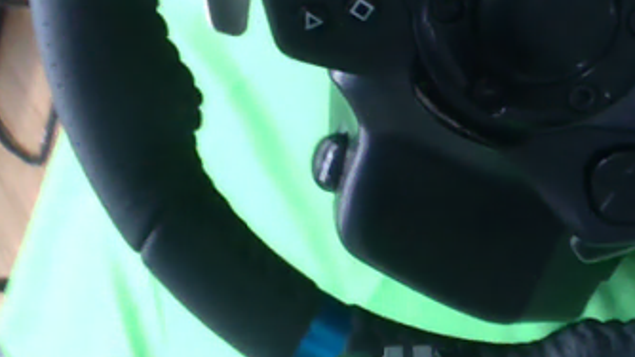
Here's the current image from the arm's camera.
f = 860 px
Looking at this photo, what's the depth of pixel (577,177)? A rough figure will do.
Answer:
26 centimetres
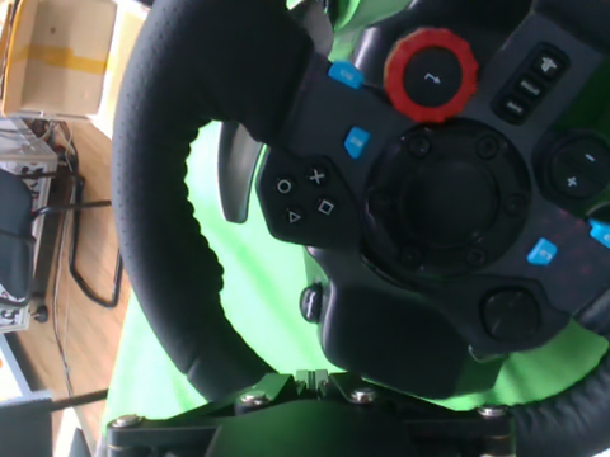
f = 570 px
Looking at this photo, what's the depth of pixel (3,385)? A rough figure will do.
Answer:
371 centimetres
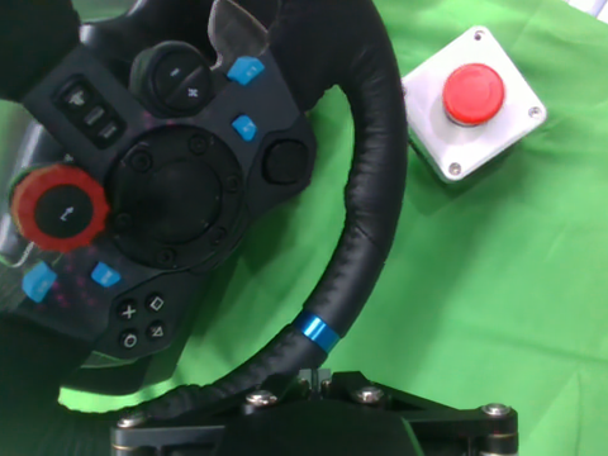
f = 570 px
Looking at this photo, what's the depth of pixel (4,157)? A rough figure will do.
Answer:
31 centimetres
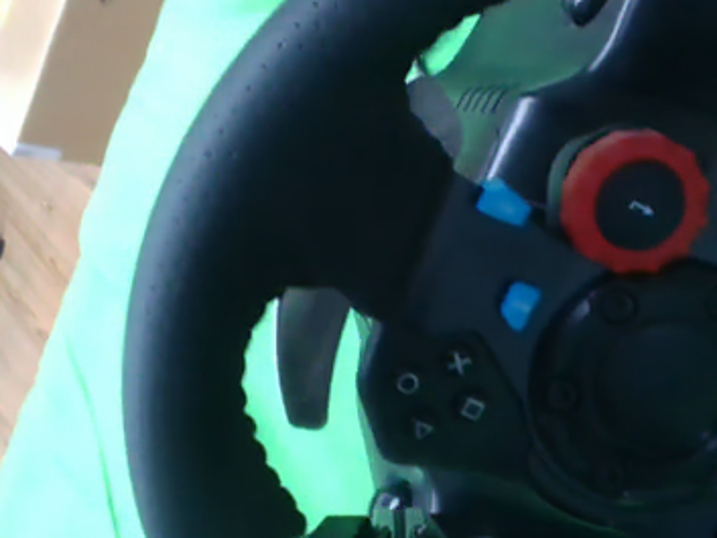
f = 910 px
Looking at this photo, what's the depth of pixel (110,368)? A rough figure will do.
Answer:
67 centimetres
